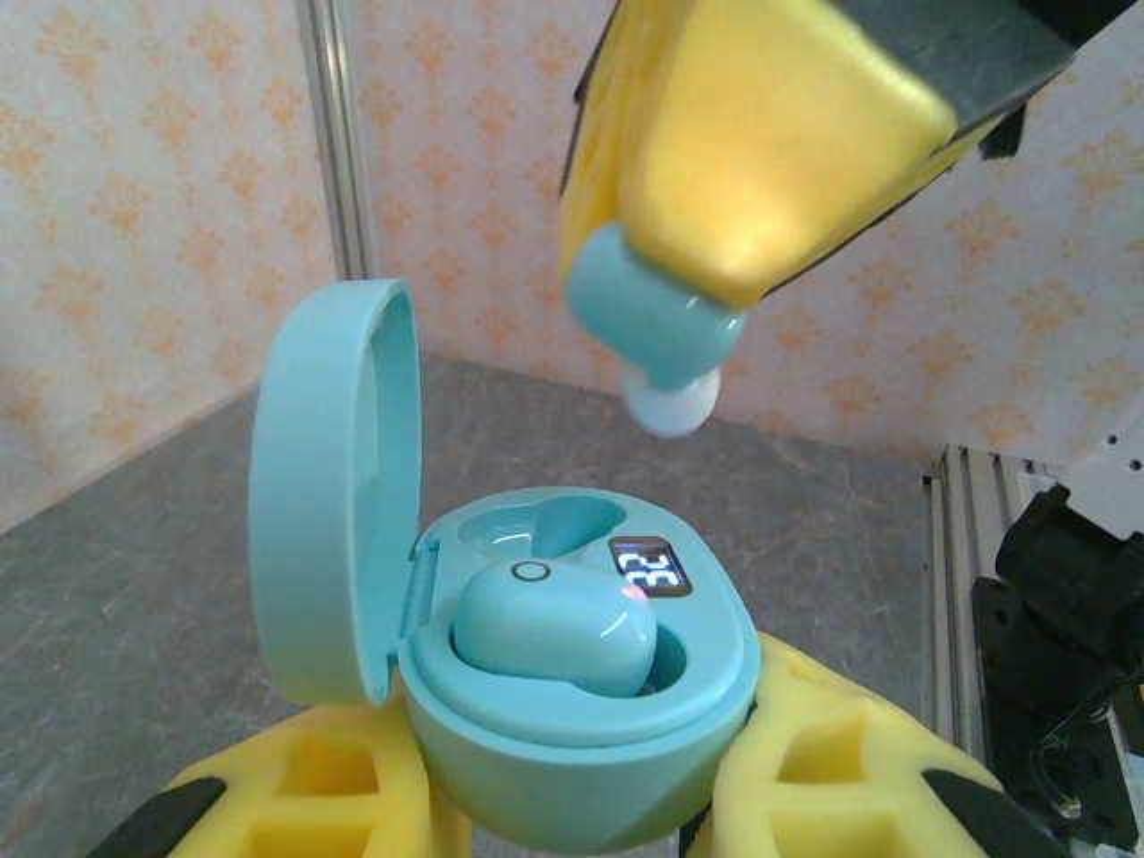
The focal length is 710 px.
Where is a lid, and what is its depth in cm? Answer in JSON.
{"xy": [335, 454], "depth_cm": 6.2}
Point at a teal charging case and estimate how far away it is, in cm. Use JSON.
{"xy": [569, 769], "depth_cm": 6.0}
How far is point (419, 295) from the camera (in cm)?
91.0
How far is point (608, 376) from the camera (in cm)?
85.3
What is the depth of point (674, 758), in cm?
6.3
